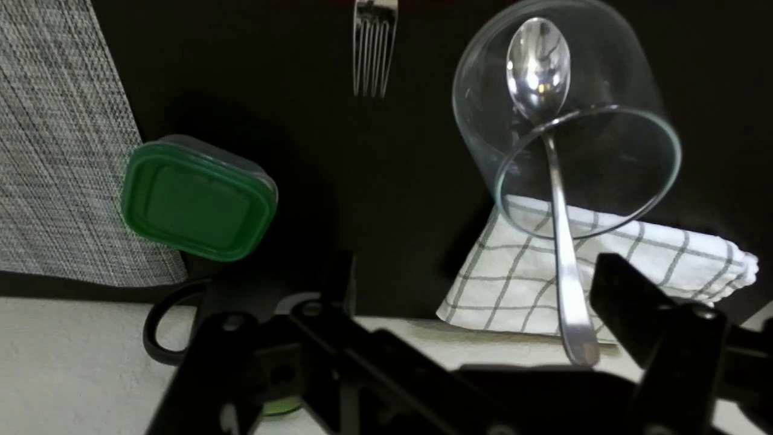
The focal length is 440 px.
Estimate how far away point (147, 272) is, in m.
0.380
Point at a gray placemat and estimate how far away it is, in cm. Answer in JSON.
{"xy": [68, 128], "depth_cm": 28.9}
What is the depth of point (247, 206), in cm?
29.2
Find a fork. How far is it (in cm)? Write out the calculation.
Pixel: (374, 31)
Endpoints: (353, 46), (393, 49)
Size in pixels = √((393 − 353)² + (49 − 46)²) = 40 px
Real size ≈ 2.3 cm
Depth = focal length × real size / size in pixels = 440 × 2.3 / 40 = 25.3 cm
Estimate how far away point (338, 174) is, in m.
0.317
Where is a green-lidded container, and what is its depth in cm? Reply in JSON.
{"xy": [200, 198], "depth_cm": 28.7}
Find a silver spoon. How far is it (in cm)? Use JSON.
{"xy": [538, 52], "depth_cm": 22.6}
